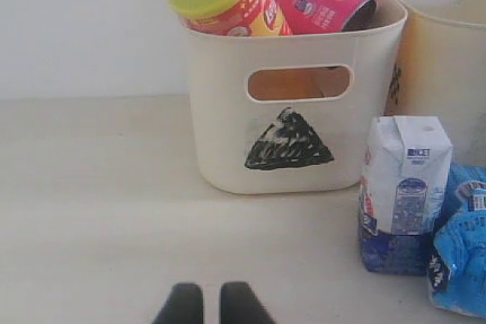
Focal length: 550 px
Q: Where would you grab the white carton @ (407, 165), its right or left side, to pull it out toward the nearest side edge of the image?
Options: right | left
A: right
Q: Relative to the white carton @ (407, 165), is the camera's pointing error a rightward one?
Options: no | yes
A: no
